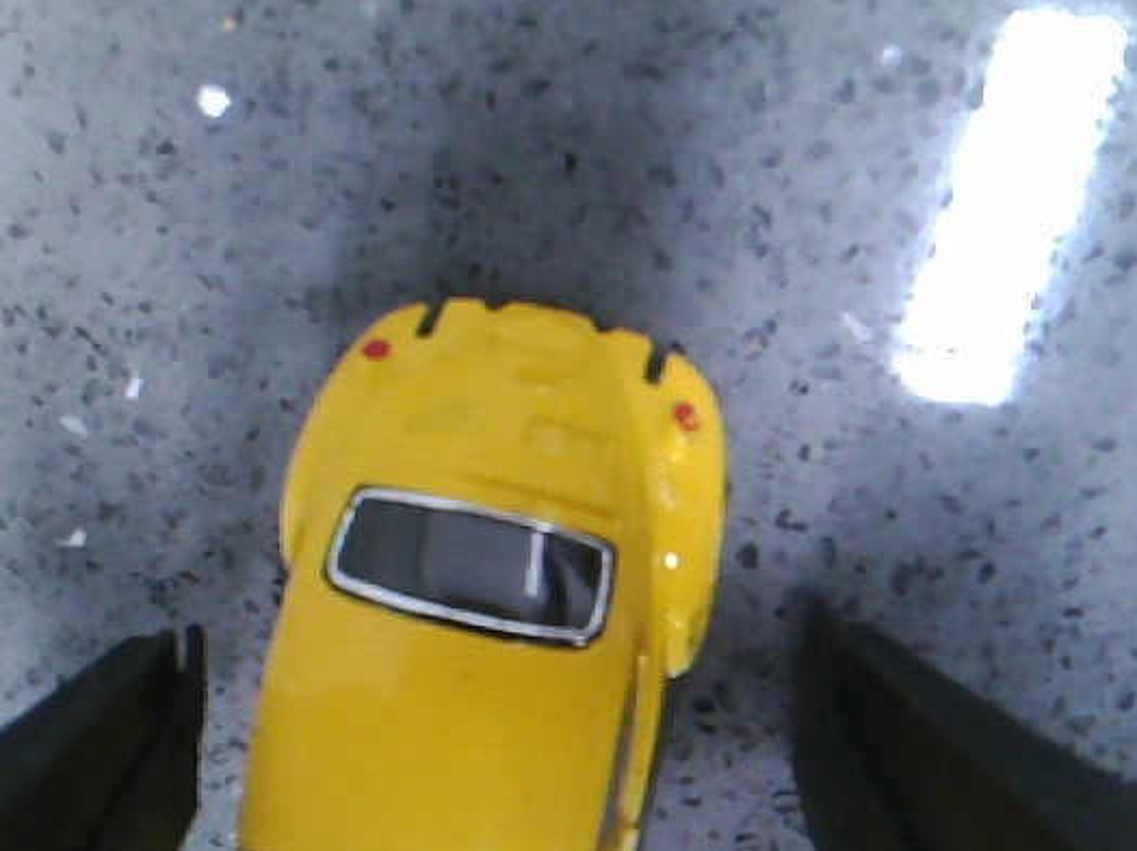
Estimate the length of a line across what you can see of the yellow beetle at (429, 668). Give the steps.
Actual span: about 3.8 cm
Endpoints: (270, 647), (661, 699)
Apparent span = sqrt((661 - 270)^2 + (699 - 647)^2) = 394 px
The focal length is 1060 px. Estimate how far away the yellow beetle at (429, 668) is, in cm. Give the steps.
Depth = focal length * actual span / apparent span = 1060 * 3.8 / 394 = 10.2 cm
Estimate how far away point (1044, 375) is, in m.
0.111
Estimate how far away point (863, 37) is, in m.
0.107
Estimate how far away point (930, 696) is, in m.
0.091
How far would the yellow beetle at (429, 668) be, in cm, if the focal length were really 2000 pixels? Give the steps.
Depth = focal length * actual span / apparent span = 2000 * 3.8 / 394 = 19.3 cm
